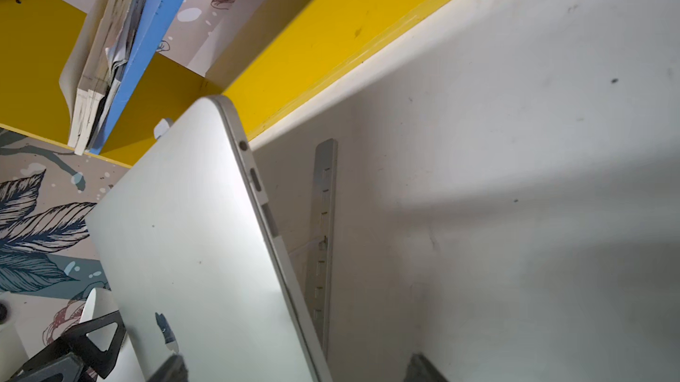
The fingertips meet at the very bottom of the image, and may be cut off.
In the photo, the silver laptop is found to the left of the gripper.
The axial distance from the jaws to the silver laptop is 6 cm.
